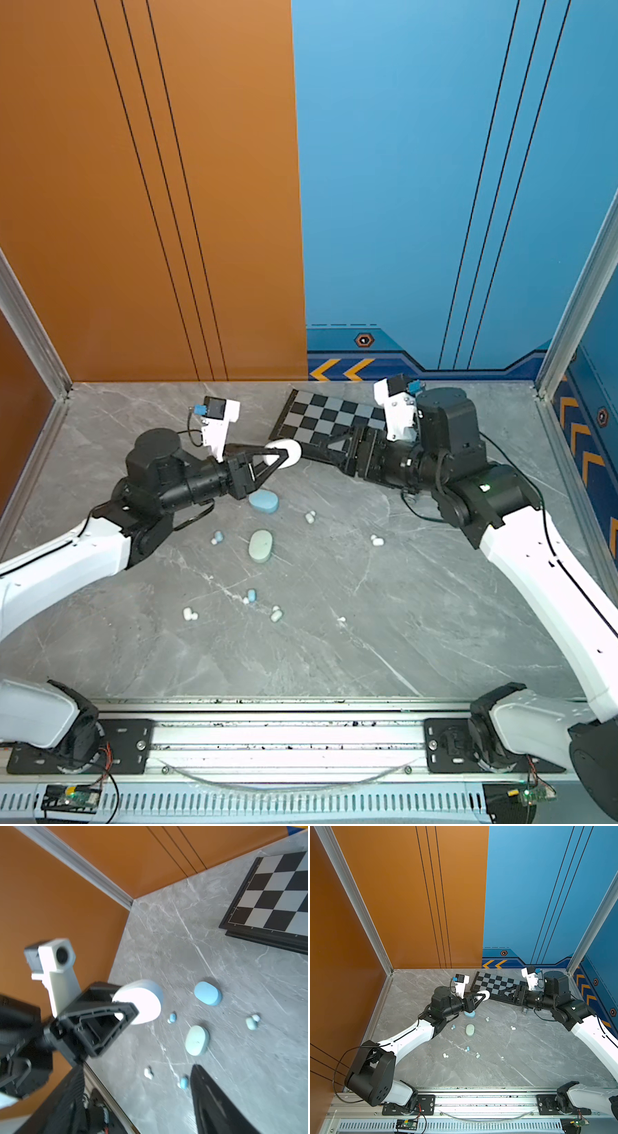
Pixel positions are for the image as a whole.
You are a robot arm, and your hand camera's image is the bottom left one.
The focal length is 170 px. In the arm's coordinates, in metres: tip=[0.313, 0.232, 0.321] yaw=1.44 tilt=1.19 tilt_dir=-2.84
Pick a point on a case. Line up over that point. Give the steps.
Case: pixel (140, 1003)
Where the gripper would land: (272, 1079)
Offset right in the image ≈ -0.041 m
Offset up in the image ≈ 0.063 m
Image right, in the arm's axes = (cos(yaw), sin(yaw)) = (cos(1.44), sin(1.44)) = (0.130, 0.991)
Image up, in the arm's axes = (-sin(yaw), cos(yaw)) = (-0.991, 0.130)
Move = offset right × image right + offset up × image up = -0.041 × (0.130, 0.991) + 0.063 × (-0.991, 0.130) = (-0.068, -0.032) m
Goal = tip + move = (0.313, 0.232) + (-0.068, -0.032) = (0.245, 0.200) m
Distance to move = √((-0.068)² + (-0.032)²) = 0.075 m
Lined up before moving (within 0.02 m)? 0.075 ≥ 0.02, so no
